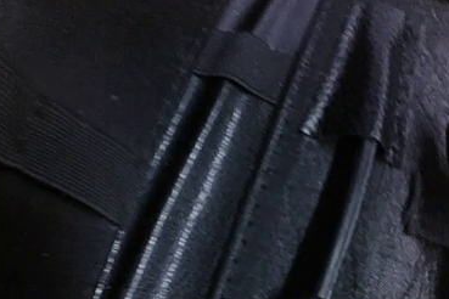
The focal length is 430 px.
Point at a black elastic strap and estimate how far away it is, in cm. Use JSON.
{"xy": [237, 57], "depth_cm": 12.0}
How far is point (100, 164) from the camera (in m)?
0.10
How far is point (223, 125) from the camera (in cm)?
11.6
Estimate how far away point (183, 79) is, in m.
0.12
